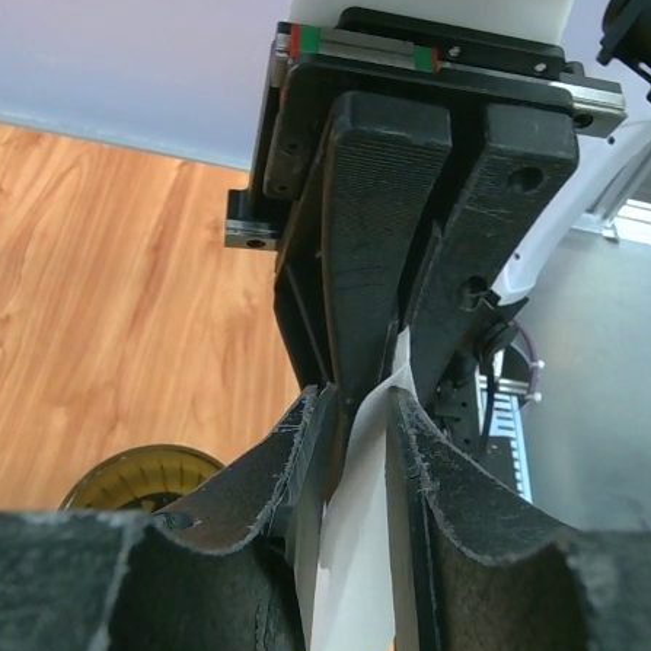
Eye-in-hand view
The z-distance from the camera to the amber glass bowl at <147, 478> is 36.7 centimeters.
